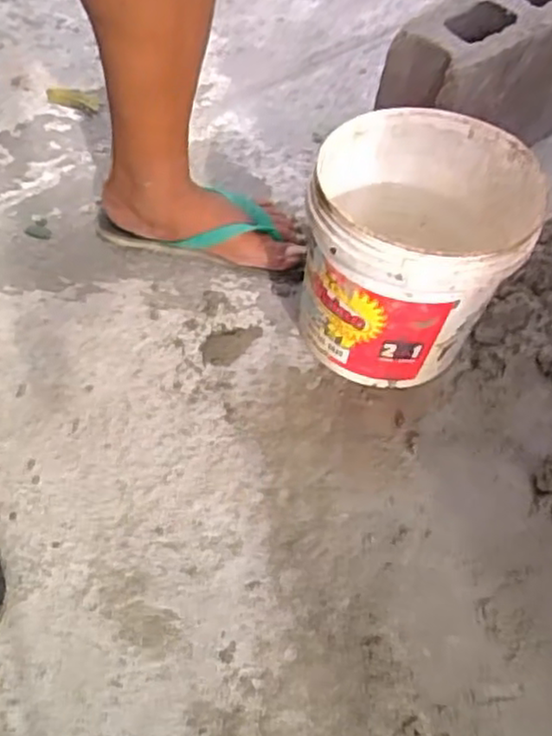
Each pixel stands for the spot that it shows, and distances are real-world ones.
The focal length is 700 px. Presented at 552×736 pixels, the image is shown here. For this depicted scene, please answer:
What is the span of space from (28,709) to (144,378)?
0.333 meters

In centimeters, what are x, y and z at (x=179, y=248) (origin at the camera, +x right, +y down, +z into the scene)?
(-11.6, -13.4, 82.2)

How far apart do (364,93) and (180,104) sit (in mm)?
483

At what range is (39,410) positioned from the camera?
26.20 inches

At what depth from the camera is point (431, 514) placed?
2.124ft

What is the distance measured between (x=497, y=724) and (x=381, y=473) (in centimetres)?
23.1

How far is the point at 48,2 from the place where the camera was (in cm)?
118.0

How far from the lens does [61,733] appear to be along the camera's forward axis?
482mm

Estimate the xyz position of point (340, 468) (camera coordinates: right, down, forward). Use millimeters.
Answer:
(58, 98, 665)

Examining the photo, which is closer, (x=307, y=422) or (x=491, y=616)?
(x=491, y=616)

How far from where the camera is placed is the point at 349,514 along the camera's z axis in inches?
25.01

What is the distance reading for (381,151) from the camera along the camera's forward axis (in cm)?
70.6

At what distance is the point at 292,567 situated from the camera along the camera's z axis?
0.595 meters

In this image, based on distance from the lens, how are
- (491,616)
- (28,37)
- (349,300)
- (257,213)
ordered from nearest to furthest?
1. (491,616)
2. (349,300)
3. (257,213)
4. (28,37)

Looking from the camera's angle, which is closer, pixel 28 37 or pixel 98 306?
pixel 98 306

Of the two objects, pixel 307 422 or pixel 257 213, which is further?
pixel 257 213

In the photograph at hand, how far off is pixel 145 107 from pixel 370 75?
56.0 cm

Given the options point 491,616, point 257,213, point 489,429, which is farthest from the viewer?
point 257,213

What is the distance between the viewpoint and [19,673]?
505 mm

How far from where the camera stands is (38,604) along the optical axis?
54.4cm

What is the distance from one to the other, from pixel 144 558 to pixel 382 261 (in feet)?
1.042

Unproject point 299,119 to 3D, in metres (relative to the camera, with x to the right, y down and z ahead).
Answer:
(0.026, -0.346, 1.047)

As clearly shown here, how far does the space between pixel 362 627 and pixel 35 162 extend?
0.706 metres
